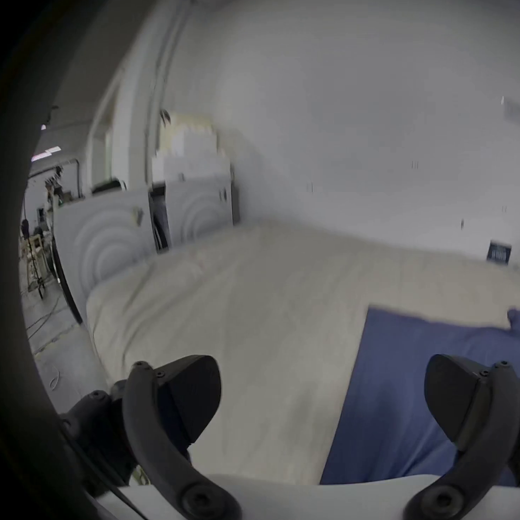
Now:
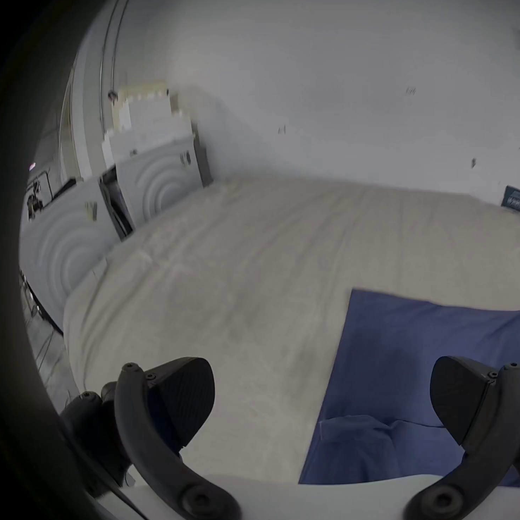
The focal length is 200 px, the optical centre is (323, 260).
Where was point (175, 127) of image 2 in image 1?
[217, 163]
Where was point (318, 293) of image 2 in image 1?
[346, 306]
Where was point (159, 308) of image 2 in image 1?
[221, 305]
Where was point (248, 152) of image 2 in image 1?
[278, 201]
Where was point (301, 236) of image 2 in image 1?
[330, 272]
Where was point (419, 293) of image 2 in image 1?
[411, 310]
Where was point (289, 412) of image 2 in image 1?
[333, 368]
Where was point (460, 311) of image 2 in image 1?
[440, 322]
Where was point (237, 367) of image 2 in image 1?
[295, 343]
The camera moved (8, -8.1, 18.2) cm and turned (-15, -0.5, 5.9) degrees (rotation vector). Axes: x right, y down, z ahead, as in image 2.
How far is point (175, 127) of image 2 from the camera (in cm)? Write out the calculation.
In image 1: (217, 163)
Lens distortion: too large to triangulate
Depth ≈ 81.0 cm
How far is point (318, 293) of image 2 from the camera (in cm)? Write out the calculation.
In image 1: (346, 306)
Lens distortion: small
With the camera's turn undone = (346, 306) rotated by (15, 0.5, -5.9) degrees = (349, 250)
Disparity in y = 250 − 293 = -43 px
Pixels from centre = 250 − 260 = -10 px
Depth = (focal length × move down − pixels from centre × move ahead) ÷ disparity = (200 × (-8.1) − (-10) × 18.2) ÷ (-43) = (-1620 − (-182)) ÷ (-43) = -1438 ÷ (-43) = 33.4 cm
